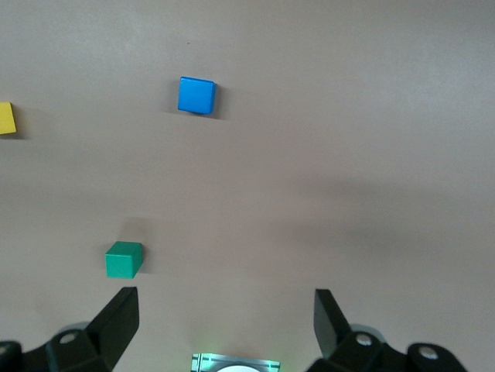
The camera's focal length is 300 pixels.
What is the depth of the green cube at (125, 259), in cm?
54.2
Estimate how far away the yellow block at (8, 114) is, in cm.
50.0
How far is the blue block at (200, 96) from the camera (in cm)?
45.8
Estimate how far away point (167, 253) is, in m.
0.59
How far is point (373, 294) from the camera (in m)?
0.62
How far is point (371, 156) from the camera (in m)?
0.54
